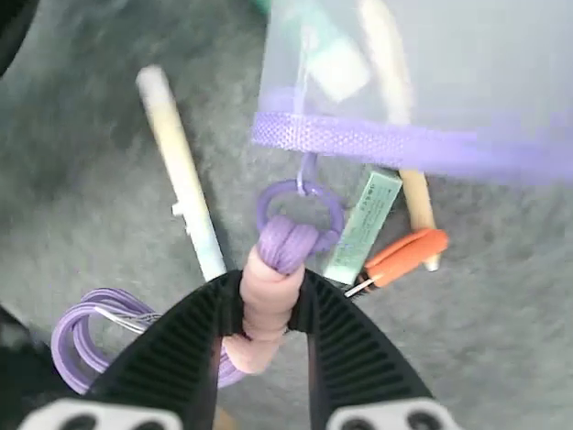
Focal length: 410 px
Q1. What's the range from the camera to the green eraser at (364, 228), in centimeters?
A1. Approximately 20.0 centimetres

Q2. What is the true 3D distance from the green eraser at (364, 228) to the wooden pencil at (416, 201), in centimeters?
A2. Approximately 3.0 centimetres

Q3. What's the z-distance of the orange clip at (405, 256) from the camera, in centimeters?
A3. Approximately 20.1 centimetres

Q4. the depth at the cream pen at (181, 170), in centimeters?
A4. Approximately 19.6 centimetres

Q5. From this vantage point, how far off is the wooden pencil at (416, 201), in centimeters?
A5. Approximately 20.3 centimetres

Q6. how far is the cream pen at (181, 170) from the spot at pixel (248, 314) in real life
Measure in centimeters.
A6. Approximately 9.9 centimetres

